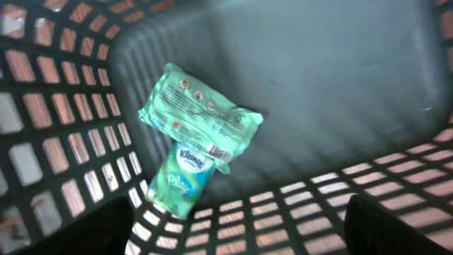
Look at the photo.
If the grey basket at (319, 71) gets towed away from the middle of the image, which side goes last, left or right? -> left
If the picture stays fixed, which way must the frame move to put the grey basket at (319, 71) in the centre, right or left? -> right
